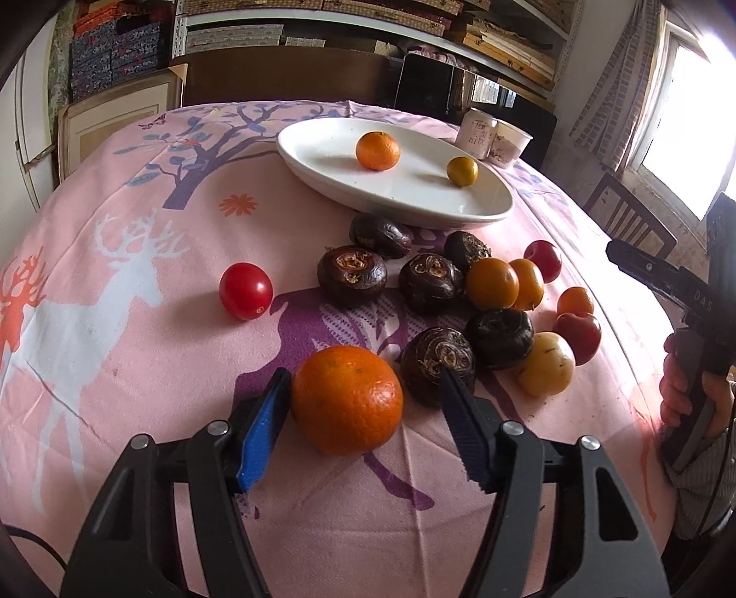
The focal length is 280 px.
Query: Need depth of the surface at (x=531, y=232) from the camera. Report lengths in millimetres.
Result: That's 294 mm.
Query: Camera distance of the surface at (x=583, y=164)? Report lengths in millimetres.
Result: I'd estimate 1047 mm.
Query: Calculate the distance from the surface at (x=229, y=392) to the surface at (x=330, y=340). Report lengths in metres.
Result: It comes to 0.059 m.
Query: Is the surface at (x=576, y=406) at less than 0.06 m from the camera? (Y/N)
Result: N
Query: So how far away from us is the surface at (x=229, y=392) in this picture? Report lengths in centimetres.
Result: 11.8 cm or so.
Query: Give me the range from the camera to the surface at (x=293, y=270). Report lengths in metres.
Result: 0.175 m from the camera.
